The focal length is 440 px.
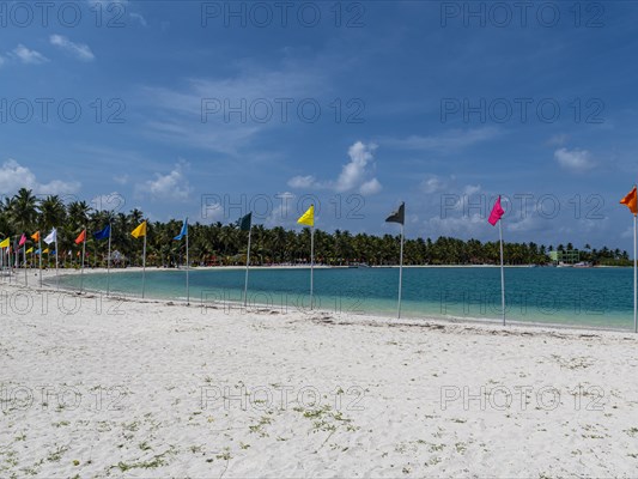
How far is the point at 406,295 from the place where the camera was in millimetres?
41946

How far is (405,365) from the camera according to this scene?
36.1ft

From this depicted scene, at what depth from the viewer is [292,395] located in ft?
27.6

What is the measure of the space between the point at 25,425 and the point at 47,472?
72.5 inches

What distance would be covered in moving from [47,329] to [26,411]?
9.41 m

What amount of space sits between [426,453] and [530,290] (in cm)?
5235

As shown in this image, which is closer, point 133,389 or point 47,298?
point 133,389

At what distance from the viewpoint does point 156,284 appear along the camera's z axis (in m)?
52.5

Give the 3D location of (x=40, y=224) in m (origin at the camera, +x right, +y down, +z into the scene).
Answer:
(-46.14, -2.43, 72.50)

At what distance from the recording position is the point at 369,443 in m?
6.26

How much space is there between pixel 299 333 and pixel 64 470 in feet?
35.9

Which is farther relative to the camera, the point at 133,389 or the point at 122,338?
the point at 122,338

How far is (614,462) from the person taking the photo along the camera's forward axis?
5.87m

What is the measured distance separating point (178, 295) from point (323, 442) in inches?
1263

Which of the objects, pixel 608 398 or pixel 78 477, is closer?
pixel 78 477

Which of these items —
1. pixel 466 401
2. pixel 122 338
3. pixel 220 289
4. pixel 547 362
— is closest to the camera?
pixel 466 401

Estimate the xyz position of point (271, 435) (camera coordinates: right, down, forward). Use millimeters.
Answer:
(-711, 2907, 6505)

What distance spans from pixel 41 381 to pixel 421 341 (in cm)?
1058

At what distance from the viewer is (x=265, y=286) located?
5352 centimetres

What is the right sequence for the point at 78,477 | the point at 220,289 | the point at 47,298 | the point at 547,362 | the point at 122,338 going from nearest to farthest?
the point at 78,477 < the point at 547,362 < the point at 122,338 < the point at 47,298 < the point at 220,289

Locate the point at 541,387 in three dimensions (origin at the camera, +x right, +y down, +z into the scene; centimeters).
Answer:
(471, 313, 928)

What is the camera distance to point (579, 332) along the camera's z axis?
18.0 metres

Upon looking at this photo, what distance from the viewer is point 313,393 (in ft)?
28.1
